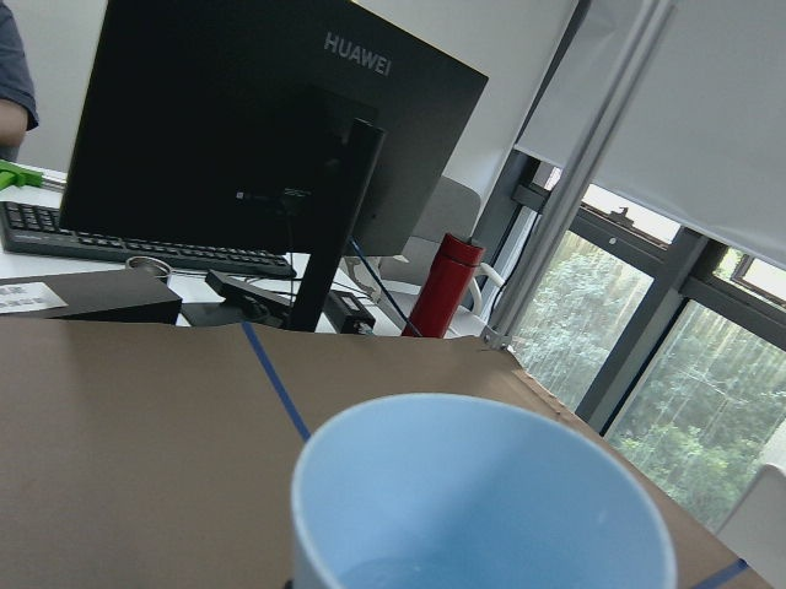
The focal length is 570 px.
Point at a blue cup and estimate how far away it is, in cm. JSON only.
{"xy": [424, 490], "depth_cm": 17.5}
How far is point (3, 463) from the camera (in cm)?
33.9
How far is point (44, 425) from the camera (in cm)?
37.7
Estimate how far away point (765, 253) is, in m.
1.613
